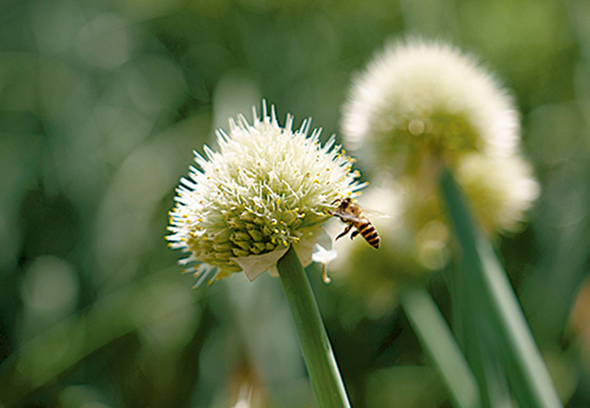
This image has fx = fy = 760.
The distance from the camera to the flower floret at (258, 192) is 14.0 centimeters.
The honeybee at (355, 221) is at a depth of 15.6 centimeters.
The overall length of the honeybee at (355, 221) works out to 1.3 centimeters.
